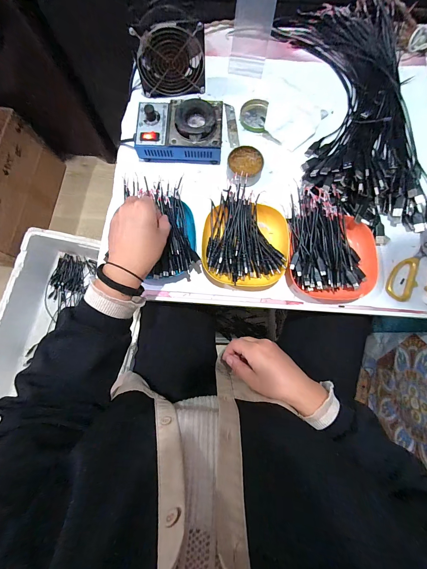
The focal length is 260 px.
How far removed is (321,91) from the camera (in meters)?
0.50

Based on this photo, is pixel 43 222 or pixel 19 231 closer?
pixel 19 231

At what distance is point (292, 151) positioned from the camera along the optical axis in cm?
47.2

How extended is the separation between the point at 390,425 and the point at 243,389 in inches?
20.33

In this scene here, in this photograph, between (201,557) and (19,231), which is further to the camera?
(19,231)

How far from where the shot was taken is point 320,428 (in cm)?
32.0

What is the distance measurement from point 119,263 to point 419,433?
28.13 inches

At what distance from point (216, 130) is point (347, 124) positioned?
0.25 m

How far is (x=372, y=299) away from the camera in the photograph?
415mm

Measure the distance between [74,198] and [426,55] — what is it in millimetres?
1112

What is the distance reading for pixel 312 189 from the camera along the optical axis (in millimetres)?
413

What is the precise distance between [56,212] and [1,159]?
10.06 inches

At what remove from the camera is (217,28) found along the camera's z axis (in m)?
0.53

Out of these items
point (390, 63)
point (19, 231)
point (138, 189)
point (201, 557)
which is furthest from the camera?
point (19, 231)

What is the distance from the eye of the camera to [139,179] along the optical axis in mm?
411

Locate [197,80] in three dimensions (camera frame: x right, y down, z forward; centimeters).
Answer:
(-2.9, -38.2, 47.9)

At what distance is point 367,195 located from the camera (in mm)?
419

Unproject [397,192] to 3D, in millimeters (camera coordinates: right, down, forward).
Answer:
(308, -154, 427)

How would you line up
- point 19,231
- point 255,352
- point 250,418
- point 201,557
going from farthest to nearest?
point 19,231
point 255,352
point 250,418
point 201,557

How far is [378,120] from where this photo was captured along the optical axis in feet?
1.50

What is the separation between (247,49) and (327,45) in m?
0.16

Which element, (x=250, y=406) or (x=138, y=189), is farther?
(x=138, y=189)

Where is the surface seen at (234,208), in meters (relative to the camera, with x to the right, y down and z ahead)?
(0.033, -0.123, 0.415)
